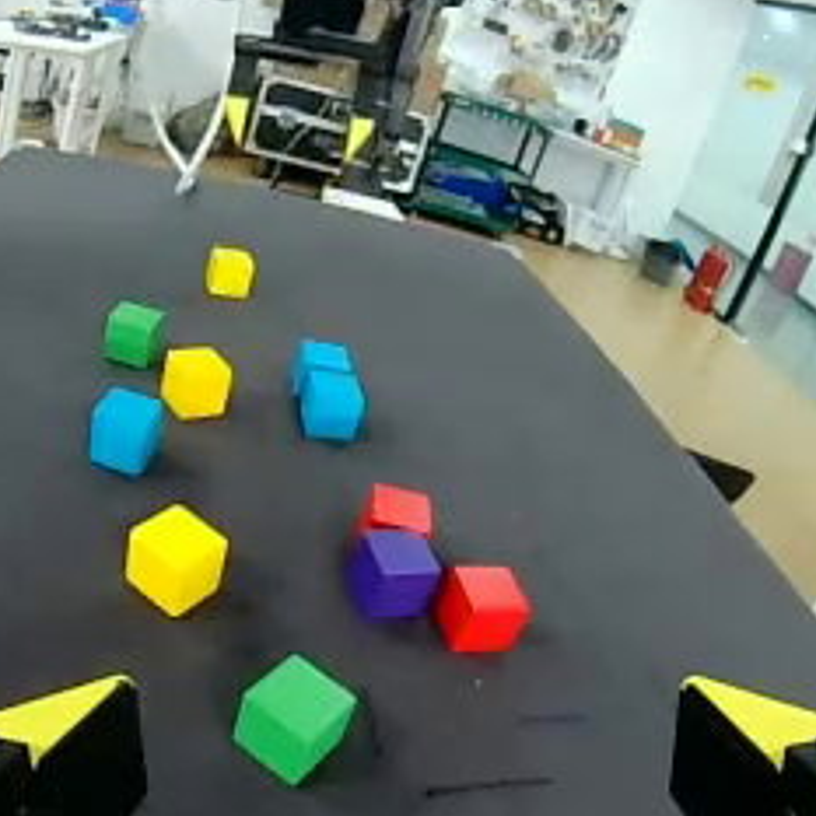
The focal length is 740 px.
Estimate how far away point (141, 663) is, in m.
0.268
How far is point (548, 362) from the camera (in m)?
0.696
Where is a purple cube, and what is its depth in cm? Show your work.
Pixel: (393, 572)
Edges: (351, 576), (439, 576)
Size in pixels = 439 − 351 = 88 px
Actual size ≈ 4.0 cm
Distance from the camera = focal length × actual size ÷ size in pixels = 740 × 4.0 ÷ 88 = 33.6 cm
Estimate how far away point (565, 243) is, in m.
4.842
